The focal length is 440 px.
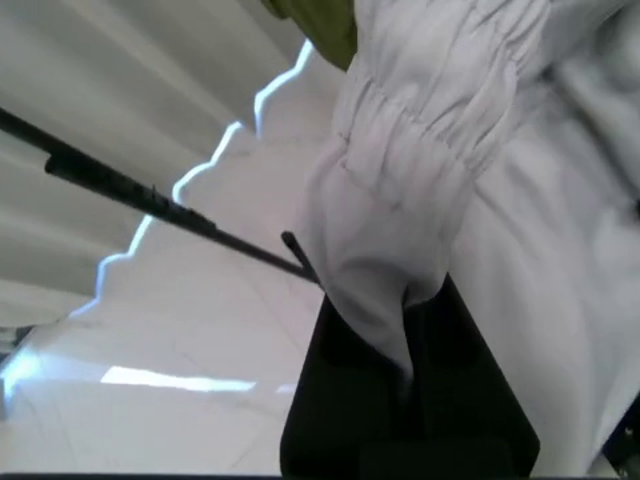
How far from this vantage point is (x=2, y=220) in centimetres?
121.5

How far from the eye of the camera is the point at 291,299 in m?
1.211

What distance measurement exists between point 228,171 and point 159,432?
0.823m

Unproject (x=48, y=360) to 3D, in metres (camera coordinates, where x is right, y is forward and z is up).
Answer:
(-0.942, 1.549, -0.421)

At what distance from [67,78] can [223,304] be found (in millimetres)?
711

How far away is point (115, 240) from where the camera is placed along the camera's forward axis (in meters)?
1.485

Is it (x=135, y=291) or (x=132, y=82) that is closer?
(x=132, y=82)

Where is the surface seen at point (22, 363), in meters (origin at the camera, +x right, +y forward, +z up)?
(-1.067, 1.601, -0.444)

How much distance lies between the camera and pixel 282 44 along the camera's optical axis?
136.3 cm

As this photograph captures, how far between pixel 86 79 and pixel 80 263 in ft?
2.113

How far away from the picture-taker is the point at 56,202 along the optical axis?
1274 mm

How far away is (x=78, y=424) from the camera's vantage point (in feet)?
4.623

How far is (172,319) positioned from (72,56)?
2.506 feet

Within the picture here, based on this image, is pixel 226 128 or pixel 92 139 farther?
pixel 226 128

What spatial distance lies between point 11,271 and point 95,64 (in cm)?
66.5

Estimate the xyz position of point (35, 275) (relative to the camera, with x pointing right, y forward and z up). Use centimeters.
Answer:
(-87.3, 137.3, -10.9)

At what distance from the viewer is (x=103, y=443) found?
1.343 m

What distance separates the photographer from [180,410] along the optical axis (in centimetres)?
125.9

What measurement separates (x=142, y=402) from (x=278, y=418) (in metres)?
0.475

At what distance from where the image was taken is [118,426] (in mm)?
1339

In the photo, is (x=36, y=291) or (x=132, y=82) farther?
(x=36, y=291)
